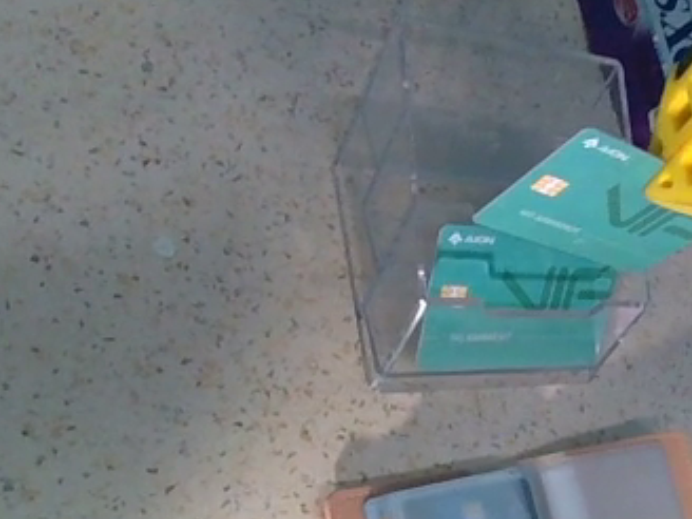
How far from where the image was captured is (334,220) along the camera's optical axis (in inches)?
12.66

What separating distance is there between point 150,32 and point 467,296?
0.152 m

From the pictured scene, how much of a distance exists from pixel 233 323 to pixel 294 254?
3.7cm

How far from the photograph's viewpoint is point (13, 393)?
0.829 feet

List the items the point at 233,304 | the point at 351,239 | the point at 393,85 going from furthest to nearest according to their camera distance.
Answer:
1. the point at 393,85
2. the point at 351,239
3. the point at 233,304

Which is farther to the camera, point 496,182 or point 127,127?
point 496,182

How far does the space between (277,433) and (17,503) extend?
0.261 feet

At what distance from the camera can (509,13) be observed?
1.355ft

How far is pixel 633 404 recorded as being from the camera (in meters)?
0.342

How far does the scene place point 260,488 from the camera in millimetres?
267

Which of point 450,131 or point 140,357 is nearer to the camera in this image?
point 140,357

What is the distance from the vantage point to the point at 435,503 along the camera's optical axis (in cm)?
27.3

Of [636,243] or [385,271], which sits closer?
[636,243]

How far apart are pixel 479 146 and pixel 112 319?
178 millimetres

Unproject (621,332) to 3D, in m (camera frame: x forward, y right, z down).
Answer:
(0.326, 0.113, 0.030)

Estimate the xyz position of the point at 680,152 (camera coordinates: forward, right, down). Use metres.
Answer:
(0.239, 0.100, -0.032)

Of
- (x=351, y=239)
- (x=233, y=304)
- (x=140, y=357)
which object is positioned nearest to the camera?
(x=140, y=357)

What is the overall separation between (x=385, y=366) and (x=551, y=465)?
7.5 centimetres

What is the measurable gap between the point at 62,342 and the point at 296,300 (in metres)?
0.079

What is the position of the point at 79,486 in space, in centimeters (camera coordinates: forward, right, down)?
(24.8, -7.8, 6.7)

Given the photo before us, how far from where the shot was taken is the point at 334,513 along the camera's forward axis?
26.6cm

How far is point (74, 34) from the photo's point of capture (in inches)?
12.29

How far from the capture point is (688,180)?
23.7cm
